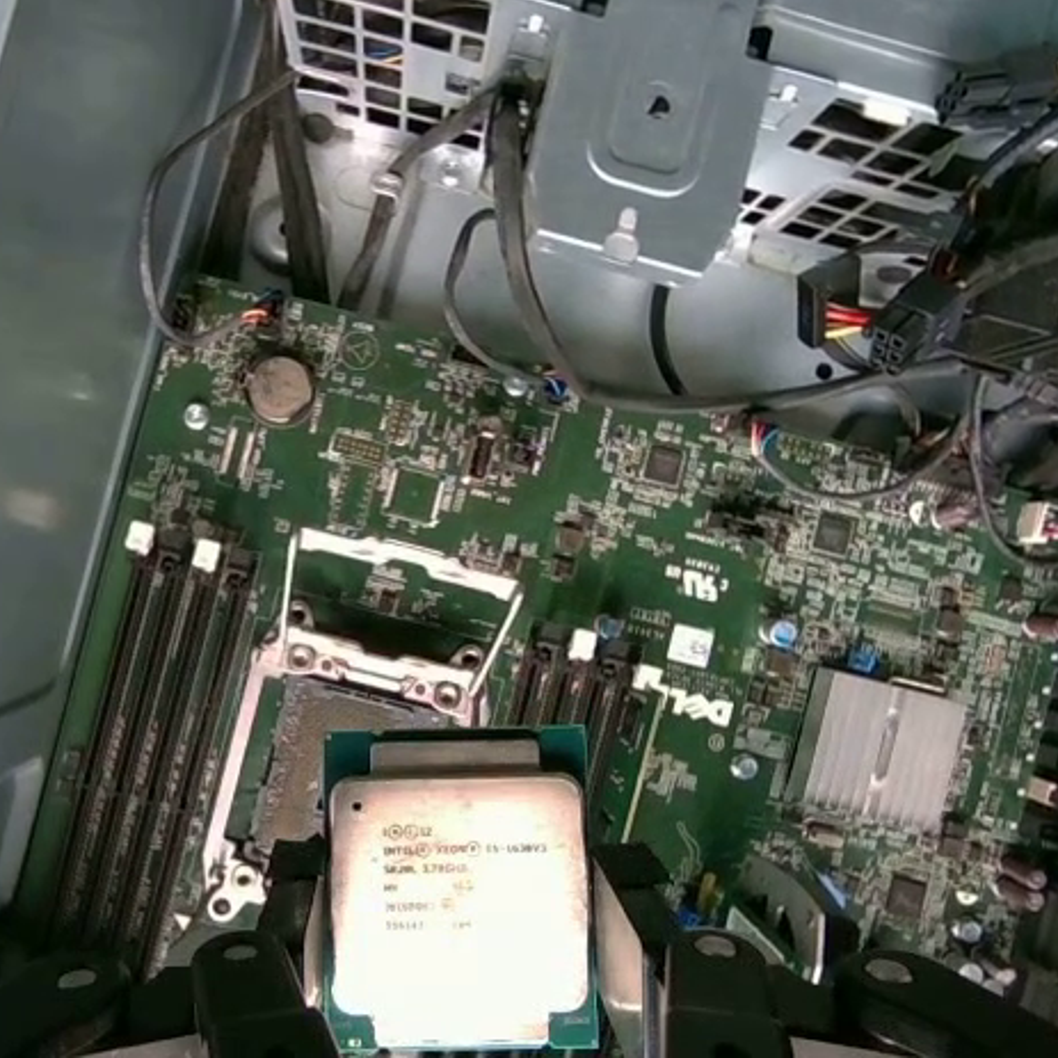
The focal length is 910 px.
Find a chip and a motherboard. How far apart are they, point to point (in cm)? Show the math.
Chip: at (832, 531), depth: about 28.6 cm
Motherboard: at (371, 533), depth: about 28.4 cm
Offset across the image: about 14.7 cm
Depth offset = 28.6 - 28.4 = 0.2 cm
Total distance = sqrt(offset across the image^2 + depth offset^2) = sqrt(14.7^2 + 0.2^2) = 14.7 cm
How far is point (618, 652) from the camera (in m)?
0.28
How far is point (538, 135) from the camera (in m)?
0.20
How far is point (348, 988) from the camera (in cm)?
14.4
